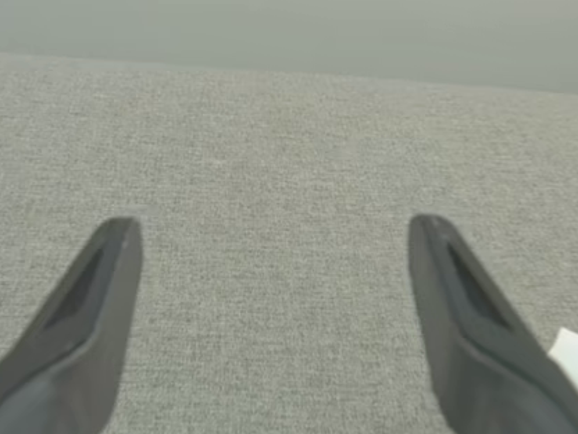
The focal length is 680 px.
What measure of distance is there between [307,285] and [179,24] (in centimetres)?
44.5

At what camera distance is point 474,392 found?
3.20 inches

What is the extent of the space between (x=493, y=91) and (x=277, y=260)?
247mm

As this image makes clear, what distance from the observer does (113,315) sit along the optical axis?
0.283ft

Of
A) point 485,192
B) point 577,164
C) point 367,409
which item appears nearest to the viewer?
point 367,409

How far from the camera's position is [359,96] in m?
0.40

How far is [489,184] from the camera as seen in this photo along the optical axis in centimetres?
33.1

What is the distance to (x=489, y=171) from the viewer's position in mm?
340

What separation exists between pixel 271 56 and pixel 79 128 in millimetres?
364

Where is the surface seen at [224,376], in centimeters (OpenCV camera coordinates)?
(-2.1, 5.2, 22.2)

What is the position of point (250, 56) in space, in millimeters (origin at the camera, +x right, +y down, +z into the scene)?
(-37, -158, 660)

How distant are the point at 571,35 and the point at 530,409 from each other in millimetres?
667

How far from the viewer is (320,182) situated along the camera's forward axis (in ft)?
1.02

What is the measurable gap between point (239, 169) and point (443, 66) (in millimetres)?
423

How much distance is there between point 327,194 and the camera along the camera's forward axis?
30.5 centimetres

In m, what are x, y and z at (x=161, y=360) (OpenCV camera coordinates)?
(-0.042, 0.047, 0.224)

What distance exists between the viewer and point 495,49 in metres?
0.67

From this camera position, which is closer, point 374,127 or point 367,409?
point 367,409

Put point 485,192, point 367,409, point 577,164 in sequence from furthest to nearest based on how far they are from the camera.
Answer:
point 577,164 > point 485,192 > point 367,409

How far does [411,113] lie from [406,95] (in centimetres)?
3.3

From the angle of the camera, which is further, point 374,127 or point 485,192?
point 374,127

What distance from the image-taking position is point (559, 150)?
369 mm
